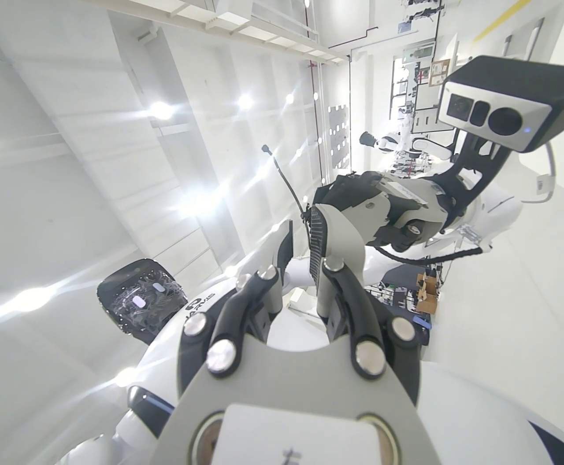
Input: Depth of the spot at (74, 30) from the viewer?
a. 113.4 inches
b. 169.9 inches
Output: a
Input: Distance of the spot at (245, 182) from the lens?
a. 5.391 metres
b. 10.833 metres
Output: a
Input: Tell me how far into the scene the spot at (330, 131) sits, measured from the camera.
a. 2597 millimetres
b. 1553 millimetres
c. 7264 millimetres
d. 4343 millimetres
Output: c
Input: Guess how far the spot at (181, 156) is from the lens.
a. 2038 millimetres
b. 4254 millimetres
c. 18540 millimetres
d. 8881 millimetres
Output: b
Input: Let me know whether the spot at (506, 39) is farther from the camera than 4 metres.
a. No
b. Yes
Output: a
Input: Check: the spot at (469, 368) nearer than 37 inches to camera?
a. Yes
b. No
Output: b
